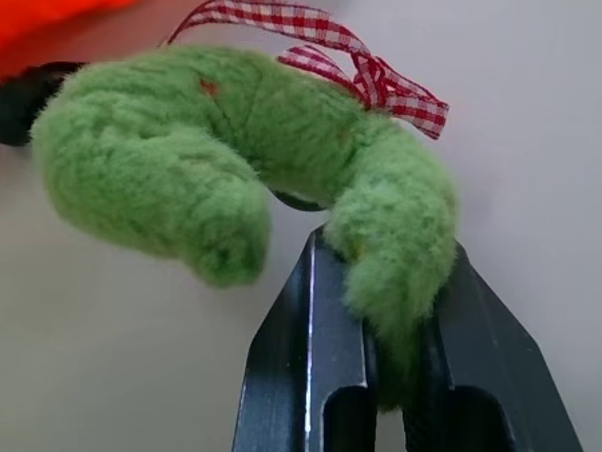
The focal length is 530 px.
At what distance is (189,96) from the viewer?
0.283ft

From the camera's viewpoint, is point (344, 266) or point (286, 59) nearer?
point (344, 266)

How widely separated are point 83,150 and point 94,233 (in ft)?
0.038

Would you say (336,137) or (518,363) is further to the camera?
(336,137)

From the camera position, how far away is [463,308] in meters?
0.065

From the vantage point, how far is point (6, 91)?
0.136m

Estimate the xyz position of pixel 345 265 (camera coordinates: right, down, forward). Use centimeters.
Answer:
(0.6, 0.5, 7.1)

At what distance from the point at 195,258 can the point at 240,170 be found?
0.55 inches

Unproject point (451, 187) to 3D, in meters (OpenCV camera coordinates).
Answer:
(0.024, -0.006, 0.083)

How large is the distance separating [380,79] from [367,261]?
0.143 feet

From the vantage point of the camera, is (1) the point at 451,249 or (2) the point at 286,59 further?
(2) the point at 286,59

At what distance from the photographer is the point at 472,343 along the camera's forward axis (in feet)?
0.202

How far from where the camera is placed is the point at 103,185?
0.071 meters

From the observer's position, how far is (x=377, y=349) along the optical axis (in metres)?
0.064

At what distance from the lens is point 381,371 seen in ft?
0.215

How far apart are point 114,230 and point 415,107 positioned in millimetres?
60

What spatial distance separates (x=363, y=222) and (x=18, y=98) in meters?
0.109

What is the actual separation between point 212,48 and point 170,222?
41 millimetres

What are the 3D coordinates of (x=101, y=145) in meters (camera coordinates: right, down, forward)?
(-0.027, -0.011, 0.072)

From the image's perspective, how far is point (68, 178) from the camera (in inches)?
2.81

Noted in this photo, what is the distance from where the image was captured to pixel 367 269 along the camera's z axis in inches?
2.58
